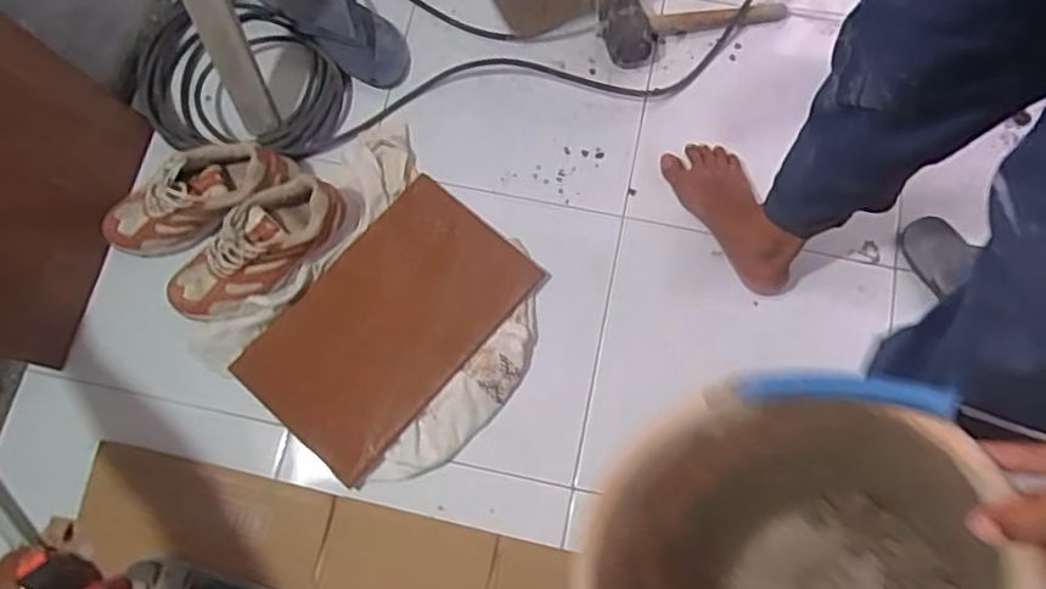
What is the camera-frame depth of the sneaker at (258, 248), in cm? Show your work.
Edge pixels: (180, 314), (332, 185)
True size across the line of sight ≈ 28.0 cm
Apparent size = sqrt((332 - 180)^2 + (314 - 185)^2) = 199 px
Focal length ≈ 700 px
Depth = focal length * true size / apparent size = 700 * 28.0 / 199 = 98.5 cm
